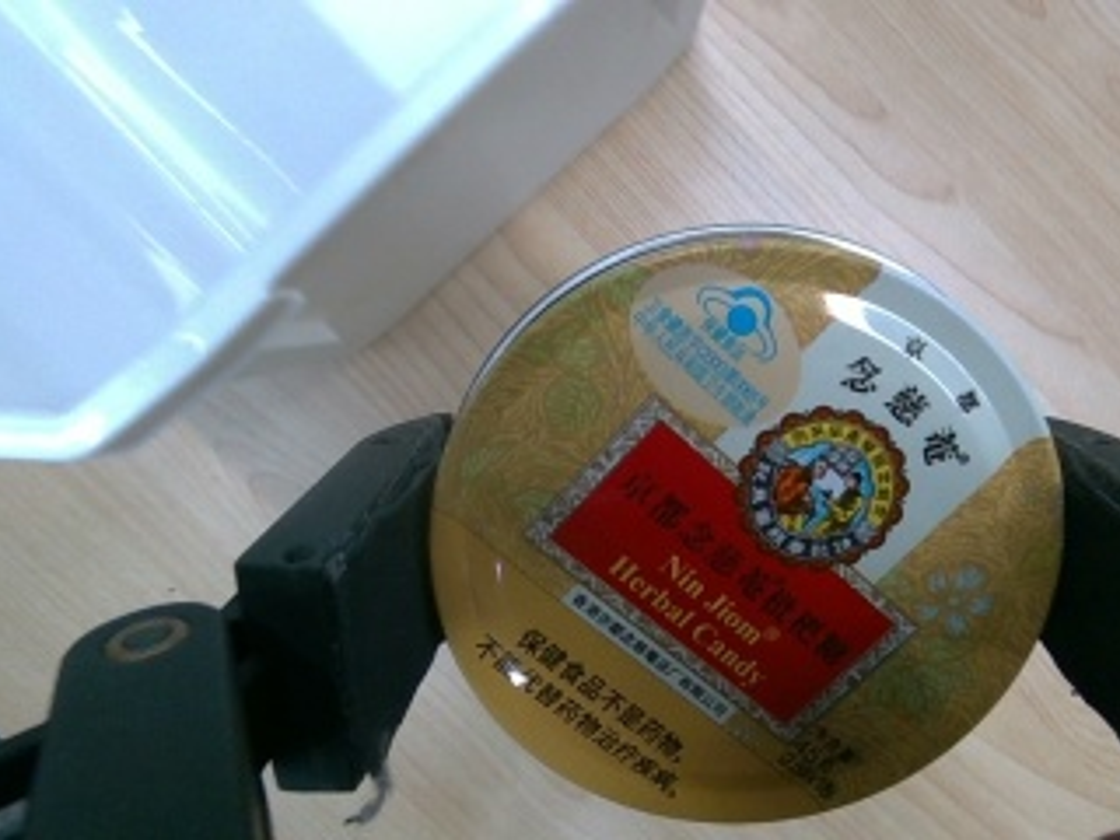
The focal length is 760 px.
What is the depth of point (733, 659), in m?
0.082
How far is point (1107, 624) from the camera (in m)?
0.079
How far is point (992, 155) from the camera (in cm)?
23.8
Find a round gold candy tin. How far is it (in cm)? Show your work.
Location: (747, 523)
Endpoints: (432, 525), (1058, 525)
Size in the image = 1058 - 432 = 626 px
Real size ≈ 6.7 cm
Depth = focal length × real size / size in the image = 760 × 6.7 / 626 = 8.1 cm
